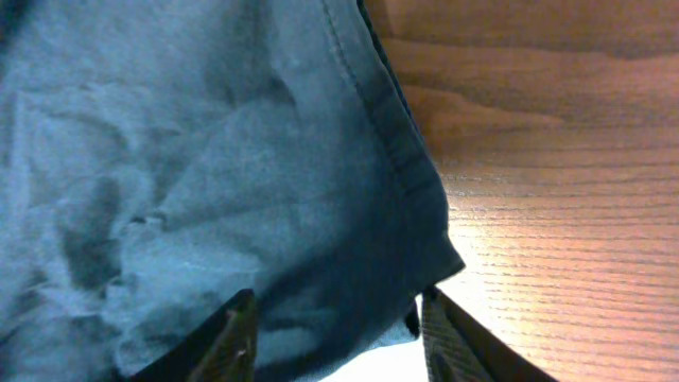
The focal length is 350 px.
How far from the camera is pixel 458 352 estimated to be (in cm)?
6.5

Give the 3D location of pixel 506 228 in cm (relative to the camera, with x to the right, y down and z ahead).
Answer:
(6.4, 1.5, 12.9)

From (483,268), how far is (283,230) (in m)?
0.081

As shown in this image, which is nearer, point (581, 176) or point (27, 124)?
point (581, 176)

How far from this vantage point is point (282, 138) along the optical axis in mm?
134

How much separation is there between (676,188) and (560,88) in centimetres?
5.1

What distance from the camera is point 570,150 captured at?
0.389ft

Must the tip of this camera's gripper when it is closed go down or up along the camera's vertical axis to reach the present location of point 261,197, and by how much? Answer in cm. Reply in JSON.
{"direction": "up", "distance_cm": 3.1}

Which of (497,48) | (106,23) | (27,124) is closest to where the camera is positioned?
(497,48)

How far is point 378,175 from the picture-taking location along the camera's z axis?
12.9 cm

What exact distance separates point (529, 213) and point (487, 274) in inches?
1.12

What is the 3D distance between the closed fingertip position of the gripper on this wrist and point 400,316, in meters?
0.047

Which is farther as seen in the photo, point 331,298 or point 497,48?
point 331,298

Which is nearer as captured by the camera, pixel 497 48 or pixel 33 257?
pixel 497 48

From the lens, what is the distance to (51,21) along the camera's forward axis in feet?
0.474

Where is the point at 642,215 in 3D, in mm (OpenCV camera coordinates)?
(106, 9, 118)

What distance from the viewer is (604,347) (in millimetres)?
131

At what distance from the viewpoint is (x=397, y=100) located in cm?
12.3

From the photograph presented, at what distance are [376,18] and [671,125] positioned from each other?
10.3 centimetres

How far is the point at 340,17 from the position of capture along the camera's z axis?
4.80 inches

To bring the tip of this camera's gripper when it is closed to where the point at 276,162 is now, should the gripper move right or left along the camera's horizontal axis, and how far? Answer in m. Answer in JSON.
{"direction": "left", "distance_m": 0.024}

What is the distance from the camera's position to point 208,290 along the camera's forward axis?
0.155 m

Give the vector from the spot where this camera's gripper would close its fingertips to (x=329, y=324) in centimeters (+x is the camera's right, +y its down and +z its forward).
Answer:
(-0.3, 2.1, 4.7)

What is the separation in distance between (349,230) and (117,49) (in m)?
0.122

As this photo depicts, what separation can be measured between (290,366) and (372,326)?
0.141ft

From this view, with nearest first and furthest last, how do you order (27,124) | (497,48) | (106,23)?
(497,48), (106,23), (27,124)

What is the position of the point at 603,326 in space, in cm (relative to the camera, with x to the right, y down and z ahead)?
(10.2, 5.2, 13.0)
